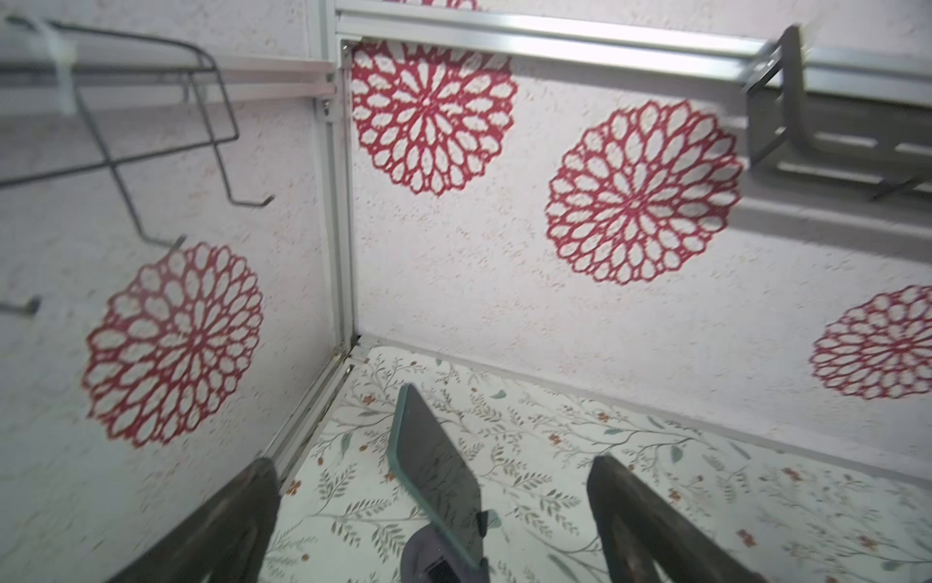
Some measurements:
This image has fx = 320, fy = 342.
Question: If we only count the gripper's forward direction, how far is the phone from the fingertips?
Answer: Around 0.102m

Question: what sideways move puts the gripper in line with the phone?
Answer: 0.005m left

